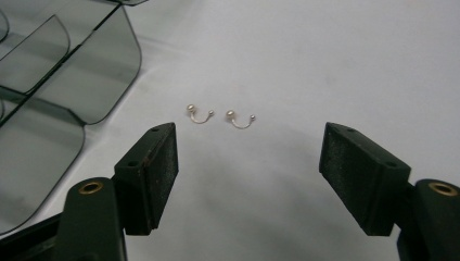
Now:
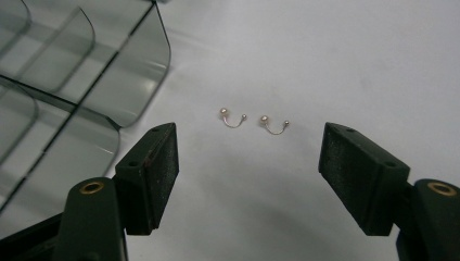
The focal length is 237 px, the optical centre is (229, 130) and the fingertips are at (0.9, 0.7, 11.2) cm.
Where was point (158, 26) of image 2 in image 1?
[125, 27]
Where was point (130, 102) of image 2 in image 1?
[100, 101]
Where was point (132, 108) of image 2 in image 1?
[102, 106]
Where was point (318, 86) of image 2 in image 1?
[284, 83]
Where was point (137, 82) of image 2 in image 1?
[107, 83]
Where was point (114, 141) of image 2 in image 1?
[78, 139]
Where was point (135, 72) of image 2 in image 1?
[105, 74]
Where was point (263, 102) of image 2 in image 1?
[229, 99]
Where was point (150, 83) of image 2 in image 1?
[120, 84]
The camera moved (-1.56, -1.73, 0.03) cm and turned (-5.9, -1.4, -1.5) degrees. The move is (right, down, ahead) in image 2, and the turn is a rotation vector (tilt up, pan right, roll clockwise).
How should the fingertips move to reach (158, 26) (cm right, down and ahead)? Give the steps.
Same point in image 1: (125, 27)
Lens distortion: small
With the camera's turn undone = (125, 27) rotated by (5.9, 1.4, 1.5) degrees = (130, -5)
Shift in y = -5 - 26 = -31 px
Pixels from centre = -5 - 130 = -135 px
Depth = (focal length * move down - pixels from centre * move ahead) / shift = (237 * (-1.73) - (-135) * 0.03) / (-31) = (-410.01 - (-4.05)) / (-31) = -405.96 / (-31) = 13.1 cm
Right of the camera = (x - centre x) * depth / focal length = (158 - 229) * 13.1 / 237 = -3.9 cm
Down from the camera = (y - centre y) * depth / focal length = (26 - 130) * 13.1 / 237 = -5.7 cm
From the fingertips = (right, down, depth) - fingertips = (-3.9, -5.7, 13.1) - (0.9, 0.7, 11.2) = (-4.8, -6.4, 1.9) cm
Between the fingers? no
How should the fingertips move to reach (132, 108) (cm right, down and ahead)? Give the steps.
Same point in image 1: (102, 106)
Lens distortion: small
With the camera's turn undone = (102, 106) rotated by (5.9, 1.4, 1.5) degrees = (108, 78)
Shift in y = 78 - 108 = -30 px
Pixels from centre = 78 - 130 = -52 px
Depth = (focal length * move down - pixels from centre * move ahead) / shift = (237 * (-1.73) - (-52) * 0.03) / (-30) = (-410.01 - (-1.56)) / (-30) = -408.45 / (-30) = 13.6 cm
Right of the camera = (x - centre x) * depth / focal length = (132 - 229) * 13.6 / 237 = -5.6 cm
Down from the camera = (y - centre y) * depth / focal length = (108 - 130) * 13.6 / 237 = -1.3 cm
From the fingertips = (right, down, depth) - fingertips = (-5.6, -1.3, 13.6) - (0.9, 0.7, 11.2) = (-6.5, -2.0, 2.4) cm
Between the fingers? no
